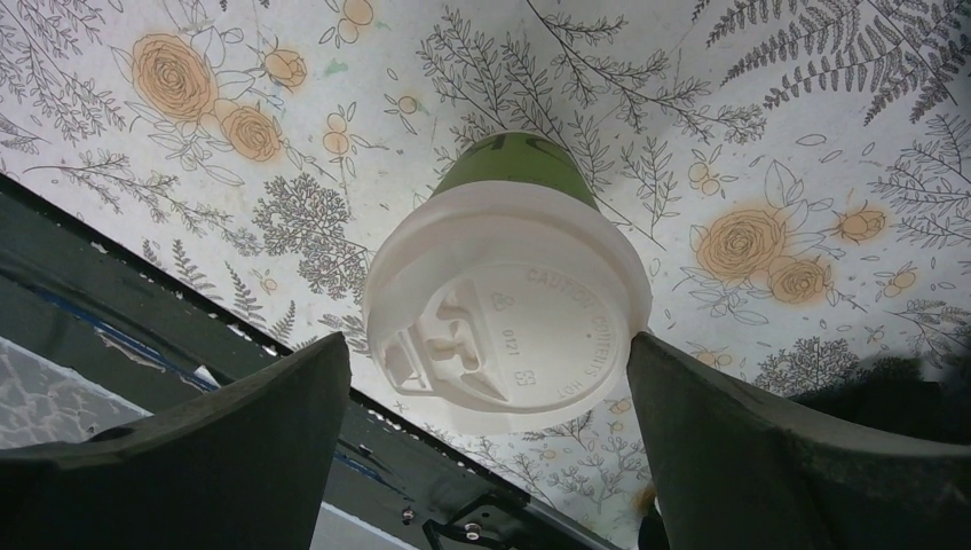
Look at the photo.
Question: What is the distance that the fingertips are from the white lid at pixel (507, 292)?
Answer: 2.1 centimeters

